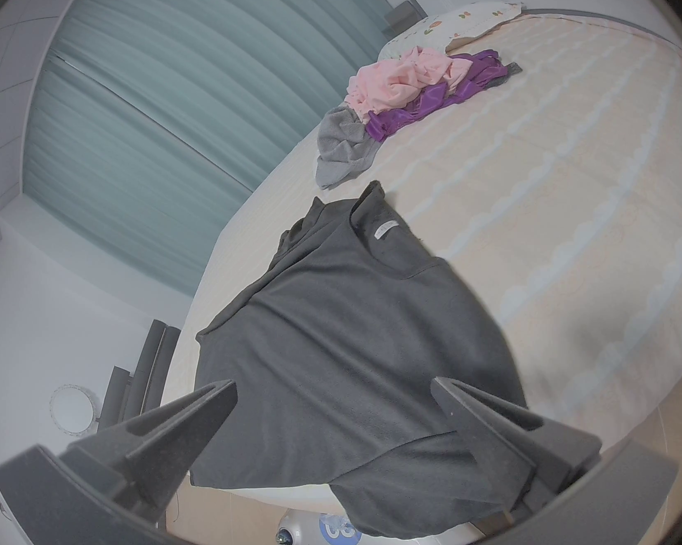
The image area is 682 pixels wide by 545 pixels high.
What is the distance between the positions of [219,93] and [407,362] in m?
1.77

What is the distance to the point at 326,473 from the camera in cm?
14.8

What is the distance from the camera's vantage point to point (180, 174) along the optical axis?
1.36 m

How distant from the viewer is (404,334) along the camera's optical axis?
0.591 ft

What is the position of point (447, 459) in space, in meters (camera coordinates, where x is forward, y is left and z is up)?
(0.105, -0.073, -0.123)

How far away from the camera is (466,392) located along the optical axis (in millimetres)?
73

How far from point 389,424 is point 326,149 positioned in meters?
0.46

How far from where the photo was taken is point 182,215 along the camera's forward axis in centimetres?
160.5

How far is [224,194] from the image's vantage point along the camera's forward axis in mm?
1563

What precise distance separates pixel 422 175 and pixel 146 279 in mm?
2981

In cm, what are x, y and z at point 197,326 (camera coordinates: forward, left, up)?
(67.8, 53.0, -19.8)

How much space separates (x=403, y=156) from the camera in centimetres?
32.2

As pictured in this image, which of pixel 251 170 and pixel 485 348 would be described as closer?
pixel 485 348

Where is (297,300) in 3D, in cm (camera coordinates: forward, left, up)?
(31.0, 6.4, -4.2)

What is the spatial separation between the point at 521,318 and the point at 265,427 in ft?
0.96

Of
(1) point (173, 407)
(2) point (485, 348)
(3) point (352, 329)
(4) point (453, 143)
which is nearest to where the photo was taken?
(1) point (173, 407)

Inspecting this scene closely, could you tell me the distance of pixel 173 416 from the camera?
50mm

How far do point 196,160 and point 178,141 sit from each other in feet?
0.68

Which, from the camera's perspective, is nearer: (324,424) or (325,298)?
(324,424)

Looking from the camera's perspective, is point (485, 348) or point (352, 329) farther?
point (352, 329)

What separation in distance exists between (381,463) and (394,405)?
0.05m

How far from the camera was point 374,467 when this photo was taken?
5.09 inches

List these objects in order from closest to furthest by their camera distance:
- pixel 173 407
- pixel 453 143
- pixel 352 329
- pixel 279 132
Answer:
1. pixel 173 407
2. pixel 352 329
3. pixel 453 143
4. pixel 279 132
